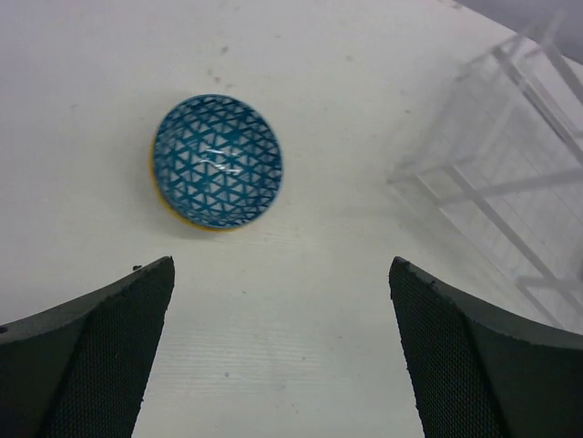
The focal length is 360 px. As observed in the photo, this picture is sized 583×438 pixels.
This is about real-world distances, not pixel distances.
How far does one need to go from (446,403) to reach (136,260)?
12.23 inches

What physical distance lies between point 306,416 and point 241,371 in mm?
92

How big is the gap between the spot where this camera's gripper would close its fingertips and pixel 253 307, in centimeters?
24.0

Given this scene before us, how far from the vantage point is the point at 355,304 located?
42.5 centimetres

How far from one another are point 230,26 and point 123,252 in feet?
0.891

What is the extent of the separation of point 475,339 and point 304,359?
0.342 m

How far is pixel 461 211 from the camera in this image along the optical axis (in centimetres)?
50.9

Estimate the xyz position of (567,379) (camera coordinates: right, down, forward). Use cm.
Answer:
(3.9, 2.3, 5.1)

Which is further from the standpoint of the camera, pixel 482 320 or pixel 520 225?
pixel 520 225

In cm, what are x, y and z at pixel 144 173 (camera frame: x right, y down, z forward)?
(-15.0, -4.7, 34.6)

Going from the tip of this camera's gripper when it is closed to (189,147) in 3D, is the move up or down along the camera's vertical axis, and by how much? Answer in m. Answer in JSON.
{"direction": "up", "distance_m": 0.095}

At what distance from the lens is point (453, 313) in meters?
0.087

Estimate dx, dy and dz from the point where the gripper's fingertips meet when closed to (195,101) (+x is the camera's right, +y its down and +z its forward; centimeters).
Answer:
(-7.9, -12.7, 15.3)

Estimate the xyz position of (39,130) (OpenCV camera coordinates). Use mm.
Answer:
(-232, -82, 315)

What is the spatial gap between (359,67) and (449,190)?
21.0 cm

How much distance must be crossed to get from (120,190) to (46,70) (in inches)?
4.93

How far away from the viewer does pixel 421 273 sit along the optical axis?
0.122 m

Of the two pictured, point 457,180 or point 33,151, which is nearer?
point 33,151

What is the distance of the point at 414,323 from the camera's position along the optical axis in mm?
117

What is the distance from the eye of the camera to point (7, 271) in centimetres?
29.6

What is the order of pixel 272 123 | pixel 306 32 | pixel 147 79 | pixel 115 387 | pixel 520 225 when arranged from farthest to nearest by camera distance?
pixel 520 225, pixel 306 32, pixel 272 123, pixel 147 79, pixel 115 387

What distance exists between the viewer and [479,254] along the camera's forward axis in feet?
1.692

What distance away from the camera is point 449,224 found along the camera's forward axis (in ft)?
1.634

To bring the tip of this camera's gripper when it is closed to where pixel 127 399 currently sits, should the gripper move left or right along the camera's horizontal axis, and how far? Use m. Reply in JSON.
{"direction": "left", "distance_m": 0.045}

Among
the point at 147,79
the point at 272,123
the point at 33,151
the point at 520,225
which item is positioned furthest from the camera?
the point at 520,225

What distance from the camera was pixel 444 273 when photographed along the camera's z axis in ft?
1.596

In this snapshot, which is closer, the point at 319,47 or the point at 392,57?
the point at 319,47
